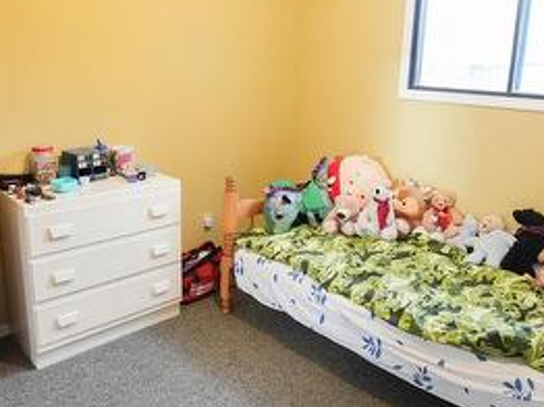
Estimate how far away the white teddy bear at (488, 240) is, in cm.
223.2
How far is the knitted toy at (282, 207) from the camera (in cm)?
262.3
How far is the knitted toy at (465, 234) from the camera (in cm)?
238.7
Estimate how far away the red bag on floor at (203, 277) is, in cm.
277.3
